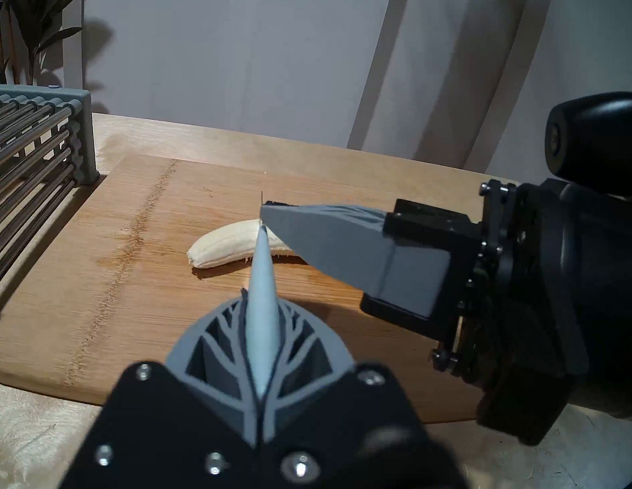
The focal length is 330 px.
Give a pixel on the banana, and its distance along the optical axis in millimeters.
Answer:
(224,252), 205 millimeters

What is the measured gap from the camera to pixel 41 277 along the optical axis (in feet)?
0.535

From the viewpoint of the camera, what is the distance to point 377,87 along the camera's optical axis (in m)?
1.565

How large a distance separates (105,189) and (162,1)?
1417 mm

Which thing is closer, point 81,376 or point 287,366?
point 287,366

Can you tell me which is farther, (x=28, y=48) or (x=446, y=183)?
(x=28, y=48)

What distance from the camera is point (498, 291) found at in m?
0.108

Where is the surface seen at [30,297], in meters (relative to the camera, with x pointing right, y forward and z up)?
(-0.157, 0.150, -0.033)

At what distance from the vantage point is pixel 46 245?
19.9 cm

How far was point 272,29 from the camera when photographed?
3.892 ft

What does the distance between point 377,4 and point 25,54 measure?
4.710 feet

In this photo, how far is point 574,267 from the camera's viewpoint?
0.093m

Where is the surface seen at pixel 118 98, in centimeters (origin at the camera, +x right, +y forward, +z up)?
(-93.5, 134.4, 69.8)

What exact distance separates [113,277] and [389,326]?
0.575ft

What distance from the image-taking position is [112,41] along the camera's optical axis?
46.98 inches

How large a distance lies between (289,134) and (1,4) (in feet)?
4.226

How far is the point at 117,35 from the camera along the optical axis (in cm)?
118.4

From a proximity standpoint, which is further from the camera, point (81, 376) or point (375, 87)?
point (375, 87)
